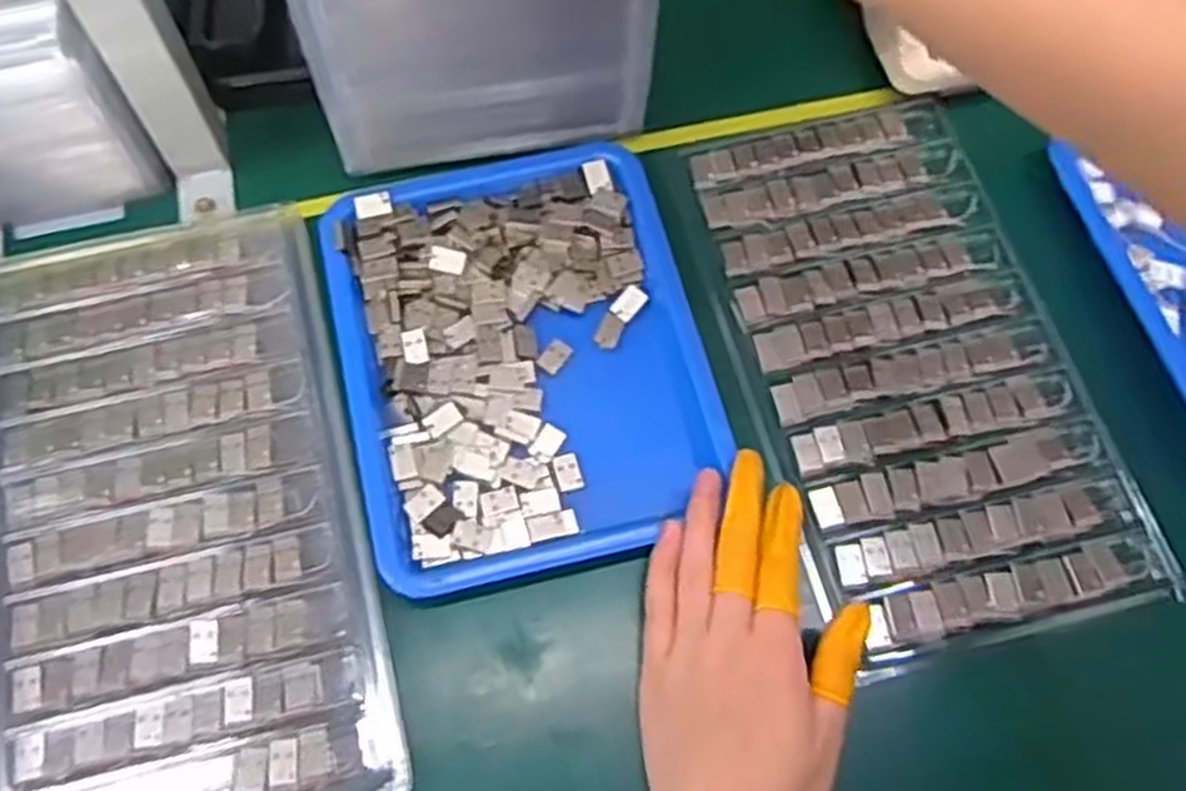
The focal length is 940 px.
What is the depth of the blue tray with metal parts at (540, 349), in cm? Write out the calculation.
Endpoints: (487, 164), (573, 569)
True size ≈ 20.7 cm
Apparent size = √((573 − 487)² + (569 − 164)²) = 414 px
Depth = focal length × true size ÷ apparent size = 940 × 20.7 ÷ 414 = 47.0 cm
